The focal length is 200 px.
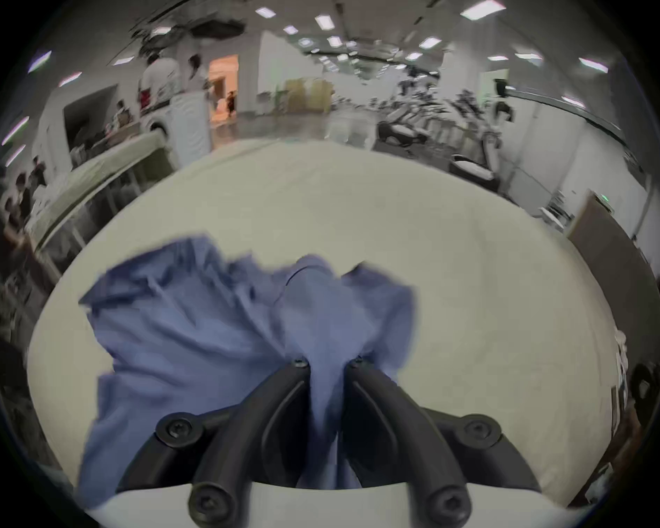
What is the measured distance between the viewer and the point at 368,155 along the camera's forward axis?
65.4cm

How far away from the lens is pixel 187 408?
0.330ft

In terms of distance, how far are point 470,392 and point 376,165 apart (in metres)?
0.63

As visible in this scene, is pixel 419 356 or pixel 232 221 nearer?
pixel 419 356

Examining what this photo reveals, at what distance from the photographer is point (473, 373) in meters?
0.16

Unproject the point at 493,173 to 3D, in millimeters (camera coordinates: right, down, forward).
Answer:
(1966, -1089, 1691)

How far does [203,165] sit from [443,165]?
3310 millimetres

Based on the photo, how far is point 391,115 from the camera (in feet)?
8.85

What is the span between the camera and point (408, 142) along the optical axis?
2821 mm

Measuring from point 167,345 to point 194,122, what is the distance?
8.241ft

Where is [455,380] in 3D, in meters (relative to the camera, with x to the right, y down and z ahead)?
(0.134, 0.125, 0.161)

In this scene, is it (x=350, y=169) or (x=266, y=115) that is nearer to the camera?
(x=350, y=169)

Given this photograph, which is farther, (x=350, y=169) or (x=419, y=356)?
(x=350, y=169)

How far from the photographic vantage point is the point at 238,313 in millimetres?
179

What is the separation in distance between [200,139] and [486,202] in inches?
105.52

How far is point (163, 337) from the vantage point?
5.21 inches

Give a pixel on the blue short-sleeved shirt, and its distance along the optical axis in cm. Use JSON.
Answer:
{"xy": [183, 328], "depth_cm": 13.9}

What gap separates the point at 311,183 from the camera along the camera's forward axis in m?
0.42
